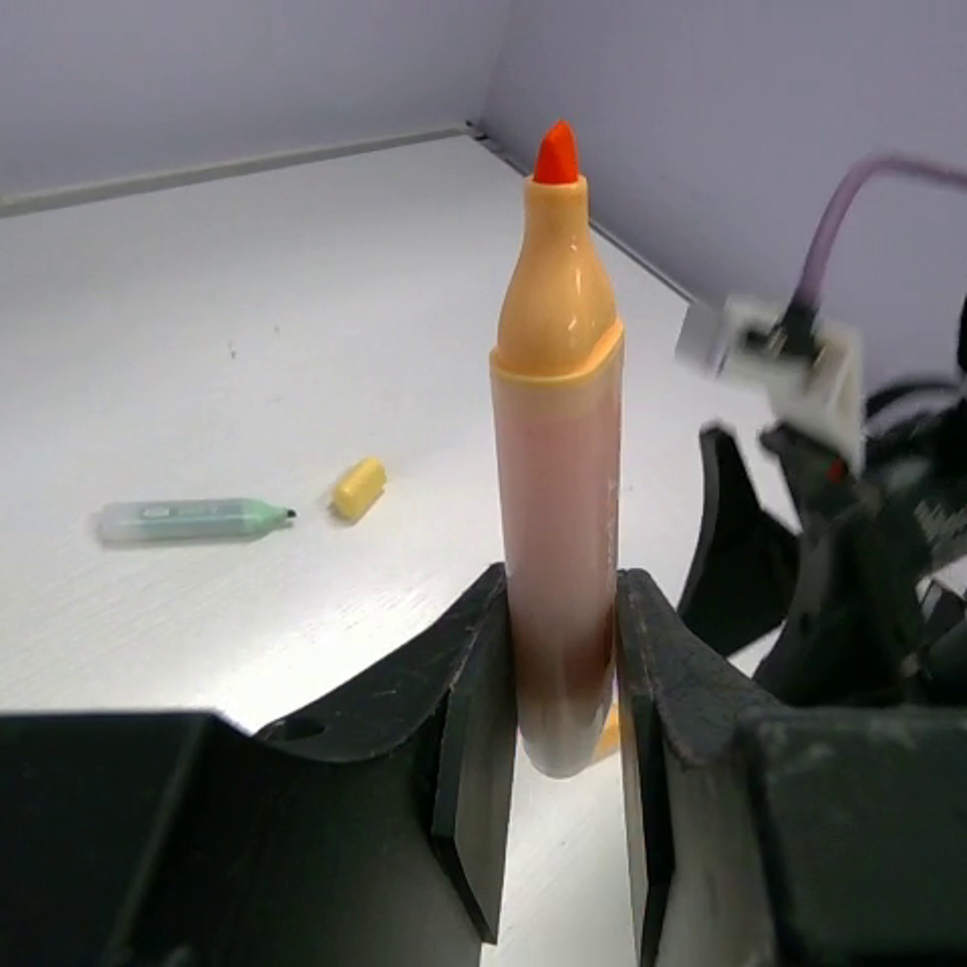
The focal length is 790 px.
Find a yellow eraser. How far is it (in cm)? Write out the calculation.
Location: (359, 488)
Edge pixels: (336, 512), (382, 466)
Span in pixels = √((382 - 336)² + (512 - 466)²) = 65 px
Physical span ≈ 4.3 cm
Distance from the camera = focal length · physical span / span in pixels = 790 · 4.3 / 65 = 52.3 cm
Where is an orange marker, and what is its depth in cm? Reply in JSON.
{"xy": [557, 357], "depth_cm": 9.9}
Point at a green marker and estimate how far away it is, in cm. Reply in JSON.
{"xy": [228, 518], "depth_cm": 46.5}
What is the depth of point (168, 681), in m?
0.403
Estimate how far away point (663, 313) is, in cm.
83.1
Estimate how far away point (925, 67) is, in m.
0.701
